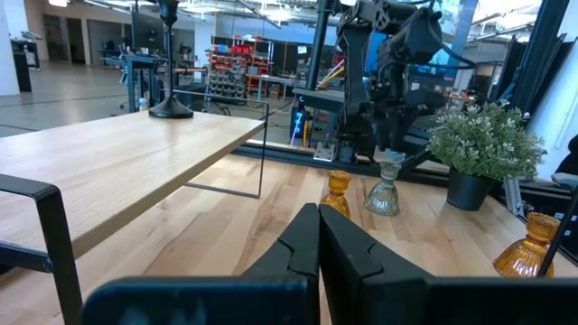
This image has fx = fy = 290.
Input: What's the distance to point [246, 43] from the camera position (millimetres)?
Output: 3255
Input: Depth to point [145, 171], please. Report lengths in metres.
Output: 0.264
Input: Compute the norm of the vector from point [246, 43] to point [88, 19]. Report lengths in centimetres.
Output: 197.4
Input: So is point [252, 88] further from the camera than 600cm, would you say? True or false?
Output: false
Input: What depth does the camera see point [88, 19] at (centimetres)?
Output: 345.6
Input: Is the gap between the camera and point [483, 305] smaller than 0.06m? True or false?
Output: true
